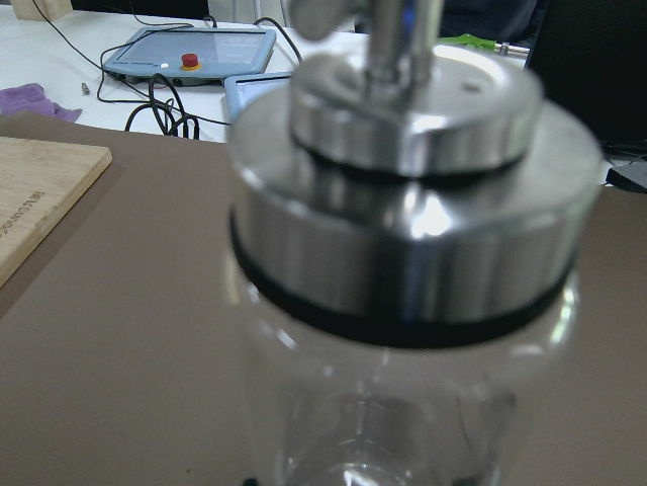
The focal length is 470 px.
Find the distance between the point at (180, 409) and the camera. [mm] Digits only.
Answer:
294
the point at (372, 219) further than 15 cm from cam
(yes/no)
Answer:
yes
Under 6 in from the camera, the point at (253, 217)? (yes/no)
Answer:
no
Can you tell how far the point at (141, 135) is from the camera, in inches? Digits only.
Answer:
20.9
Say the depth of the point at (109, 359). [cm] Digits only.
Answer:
31.9
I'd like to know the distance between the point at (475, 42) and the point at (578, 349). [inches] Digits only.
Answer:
33.2
